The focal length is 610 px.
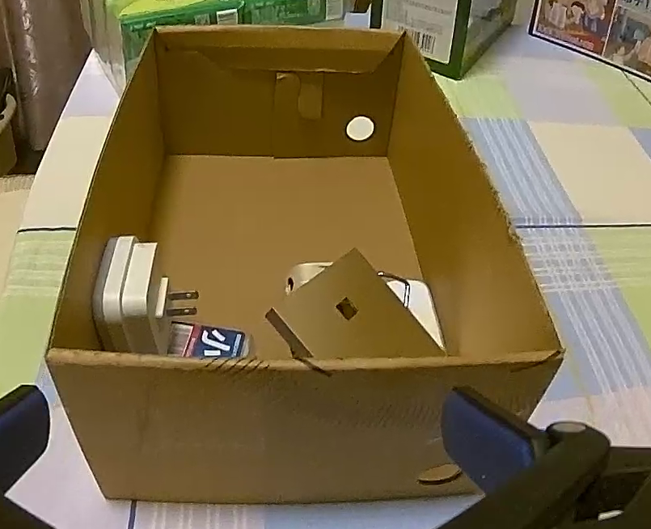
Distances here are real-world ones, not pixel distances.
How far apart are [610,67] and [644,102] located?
0.319 ft

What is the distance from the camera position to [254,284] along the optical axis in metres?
0.44

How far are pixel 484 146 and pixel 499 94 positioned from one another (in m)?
0.13

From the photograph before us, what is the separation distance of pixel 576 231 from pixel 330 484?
343 mm

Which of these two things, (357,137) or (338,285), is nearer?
(338,285)

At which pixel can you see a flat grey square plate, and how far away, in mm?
[343,312], 347 mm

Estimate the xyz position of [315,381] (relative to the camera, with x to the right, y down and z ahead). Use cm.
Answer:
(-0.3, 4.5, 23.2)

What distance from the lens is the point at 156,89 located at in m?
0.48

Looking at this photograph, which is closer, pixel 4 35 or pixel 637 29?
pixel 637 29

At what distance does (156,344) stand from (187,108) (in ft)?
0.87

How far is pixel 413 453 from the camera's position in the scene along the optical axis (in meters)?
0.28

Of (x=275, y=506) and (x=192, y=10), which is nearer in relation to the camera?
(x=275, y=506)

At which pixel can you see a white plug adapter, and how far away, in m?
(133, 296), 0.299 m

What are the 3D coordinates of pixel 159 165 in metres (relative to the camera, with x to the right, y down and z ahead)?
(-0.143, -0.086, 0.505)

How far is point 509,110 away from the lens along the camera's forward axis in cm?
66.1

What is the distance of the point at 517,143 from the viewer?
0.61 m

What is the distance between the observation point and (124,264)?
0.31 m

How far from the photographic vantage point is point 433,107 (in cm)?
42.0

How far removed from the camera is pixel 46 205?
0.48m

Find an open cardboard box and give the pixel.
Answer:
(488, 208)
